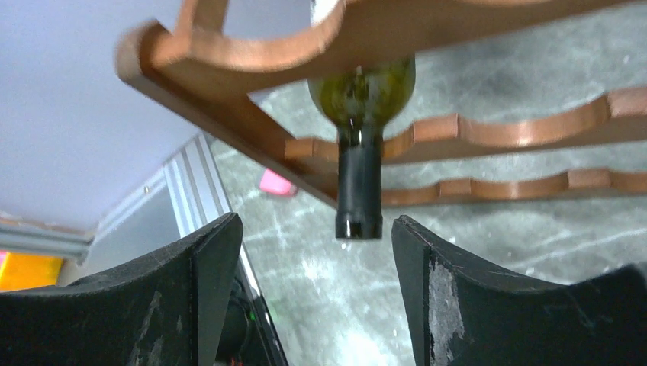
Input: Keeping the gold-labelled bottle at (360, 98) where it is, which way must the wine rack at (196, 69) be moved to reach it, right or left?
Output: right
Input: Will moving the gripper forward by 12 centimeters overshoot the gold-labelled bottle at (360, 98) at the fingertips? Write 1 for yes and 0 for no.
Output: 1
